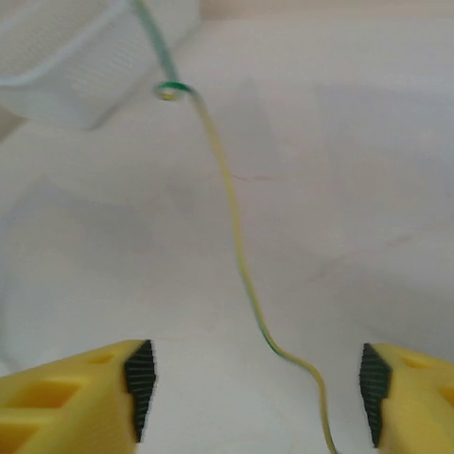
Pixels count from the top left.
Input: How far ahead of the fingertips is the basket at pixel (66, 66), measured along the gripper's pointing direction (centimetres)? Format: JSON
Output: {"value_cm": 37.7}
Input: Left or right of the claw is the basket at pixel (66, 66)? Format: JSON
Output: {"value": "left"}
